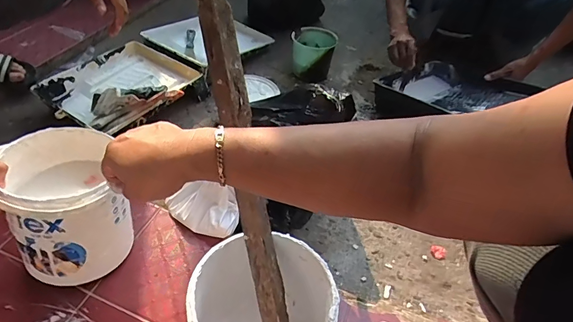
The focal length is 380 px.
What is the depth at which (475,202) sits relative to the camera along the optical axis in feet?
0.93

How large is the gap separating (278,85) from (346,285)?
0.61m

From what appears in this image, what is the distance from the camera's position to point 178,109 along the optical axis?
1.00m

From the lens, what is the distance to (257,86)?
3.640 ft

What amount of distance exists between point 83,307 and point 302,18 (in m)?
1.14

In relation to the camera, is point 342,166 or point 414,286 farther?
point 414,286

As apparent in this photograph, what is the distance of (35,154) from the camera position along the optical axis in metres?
0.60

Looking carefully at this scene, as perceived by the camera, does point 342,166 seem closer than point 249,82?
Yes

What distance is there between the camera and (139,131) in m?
0.37

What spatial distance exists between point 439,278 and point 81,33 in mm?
1201

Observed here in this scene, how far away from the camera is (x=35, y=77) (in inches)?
38.80

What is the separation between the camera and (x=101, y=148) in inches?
25.10

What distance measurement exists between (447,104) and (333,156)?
828 mm

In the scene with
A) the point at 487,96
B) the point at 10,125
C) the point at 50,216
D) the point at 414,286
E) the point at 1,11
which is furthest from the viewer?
the point at 487,96

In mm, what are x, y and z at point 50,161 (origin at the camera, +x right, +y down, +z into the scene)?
(-390, 1, 616)

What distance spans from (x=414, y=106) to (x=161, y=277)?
2.376 ft

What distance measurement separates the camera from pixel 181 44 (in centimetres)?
117.8

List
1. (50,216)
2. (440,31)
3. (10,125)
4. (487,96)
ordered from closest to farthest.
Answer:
(50,216)
(10,125)
(487,96)
(440,31)

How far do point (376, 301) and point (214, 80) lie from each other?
1.557 feet

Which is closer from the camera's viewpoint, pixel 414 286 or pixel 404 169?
pixel 404 169

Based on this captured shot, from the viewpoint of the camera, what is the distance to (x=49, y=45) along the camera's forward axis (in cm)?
113.9

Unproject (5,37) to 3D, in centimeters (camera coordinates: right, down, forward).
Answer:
(-83.5, -36.8, 110.1)

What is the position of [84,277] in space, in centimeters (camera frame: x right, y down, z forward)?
(-32.1, 18.5, 59.6)
